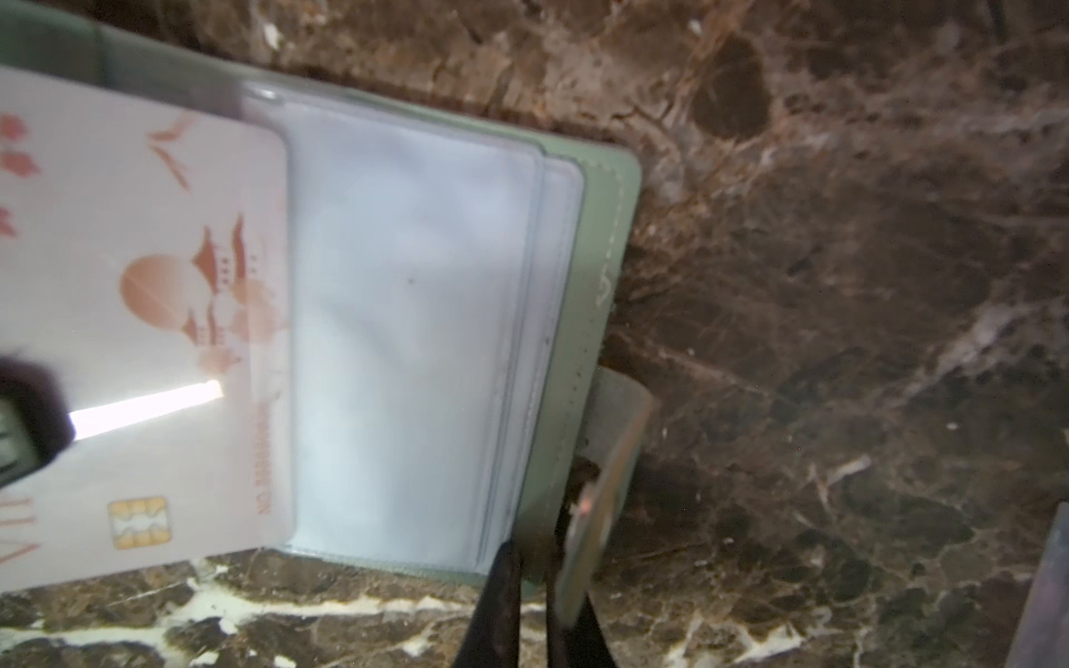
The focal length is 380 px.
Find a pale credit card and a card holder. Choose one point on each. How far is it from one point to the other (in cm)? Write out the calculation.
Pale credit card: at (145, 290), depth ≈ 7.0 cm
Card holder: at (602, 231), depth ≈ 7.8 cm
Difference across the image ≈ 8.8 cm
Depth difference = 7.8 - 7.0 = 0.8 cm
Distance = √(difference across the image² + depth difference²) = √(8.8² + 0.8²) = 8.8 cm
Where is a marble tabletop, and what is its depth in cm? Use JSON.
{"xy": [838, 290], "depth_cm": 8.4}
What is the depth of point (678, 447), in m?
0.094
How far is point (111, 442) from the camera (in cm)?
7.3
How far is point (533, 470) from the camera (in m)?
0.091
